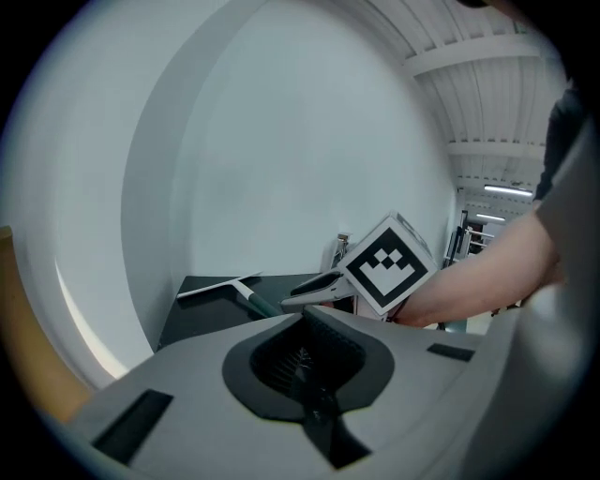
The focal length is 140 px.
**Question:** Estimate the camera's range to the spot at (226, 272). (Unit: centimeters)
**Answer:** Maybe 36.9 cm.

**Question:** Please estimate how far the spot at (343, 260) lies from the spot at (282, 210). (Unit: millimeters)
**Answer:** 315 mm

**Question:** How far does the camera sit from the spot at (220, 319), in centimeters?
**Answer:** I'd estimate 22.6 cm.

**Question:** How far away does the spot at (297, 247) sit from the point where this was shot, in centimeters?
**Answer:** Maybe 45.9 cm.

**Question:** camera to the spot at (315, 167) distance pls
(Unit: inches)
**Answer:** The spot at (315, 167) sits about 16.8 in away.

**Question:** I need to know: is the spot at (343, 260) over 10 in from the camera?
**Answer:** No.

